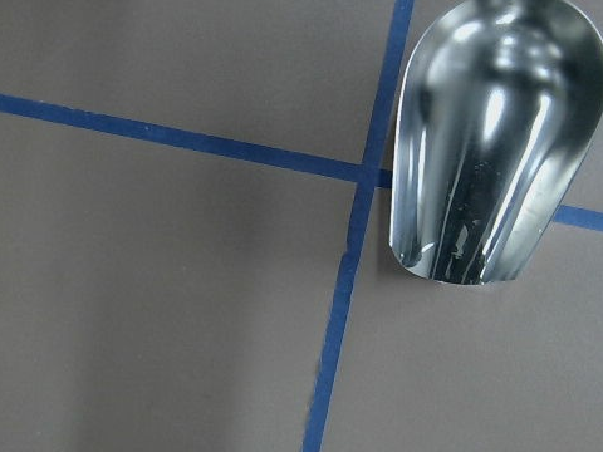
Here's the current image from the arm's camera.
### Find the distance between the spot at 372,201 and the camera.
32.4 cm

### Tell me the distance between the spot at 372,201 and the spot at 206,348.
12.4 cm

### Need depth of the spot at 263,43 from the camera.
32.6 cm

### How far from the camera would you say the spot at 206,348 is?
32.2 cm

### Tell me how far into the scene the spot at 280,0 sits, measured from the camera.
32.6 cm

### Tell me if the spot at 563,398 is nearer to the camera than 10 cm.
No

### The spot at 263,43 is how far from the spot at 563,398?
25.6 cm

